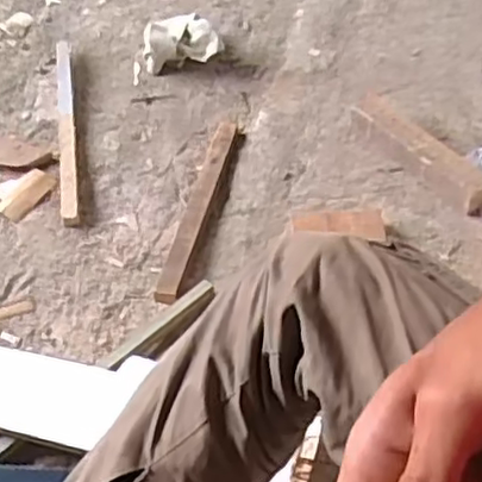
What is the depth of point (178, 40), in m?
1.299
